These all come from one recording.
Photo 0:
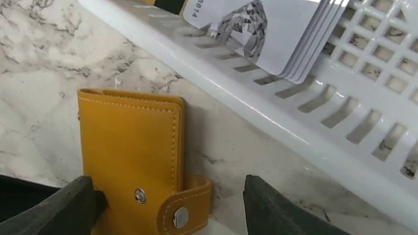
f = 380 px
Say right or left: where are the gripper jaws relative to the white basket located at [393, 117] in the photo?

left

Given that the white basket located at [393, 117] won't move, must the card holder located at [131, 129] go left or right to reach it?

right

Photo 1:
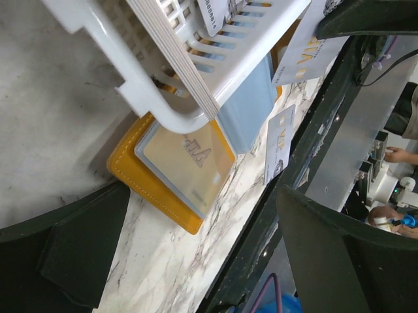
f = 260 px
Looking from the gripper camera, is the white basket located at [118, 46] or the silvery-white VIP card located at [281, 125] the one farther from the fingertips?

the silvery-white VIP card

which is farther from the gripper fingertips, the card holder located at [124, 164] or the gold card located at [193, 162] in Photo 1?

the card holder

